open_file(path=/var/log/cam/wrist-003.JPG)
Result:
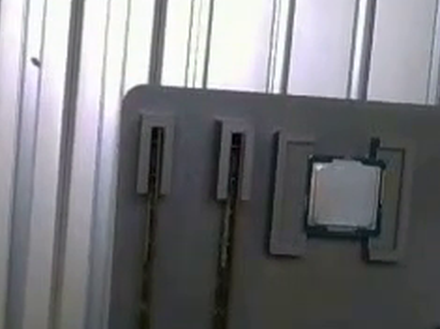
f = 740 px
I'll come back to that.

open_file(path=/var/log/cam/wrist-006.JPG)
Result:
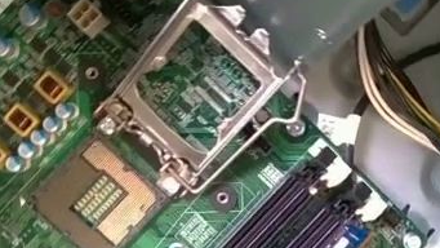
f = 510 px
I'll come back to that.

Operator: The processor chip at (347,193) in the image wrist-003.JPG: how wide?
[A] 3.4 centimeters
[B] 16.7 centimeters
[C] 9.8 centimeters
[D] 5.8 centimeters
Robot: [A]
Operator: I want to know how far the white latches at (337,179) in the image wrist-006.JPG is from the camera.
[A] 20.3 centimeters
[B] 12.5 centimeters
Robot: [A]
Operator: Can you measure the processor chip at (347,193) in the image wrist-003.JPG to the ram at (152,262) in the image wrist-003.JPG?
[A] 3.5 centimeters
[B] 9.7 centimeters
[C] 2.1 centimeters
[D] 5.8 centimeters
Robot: [B]
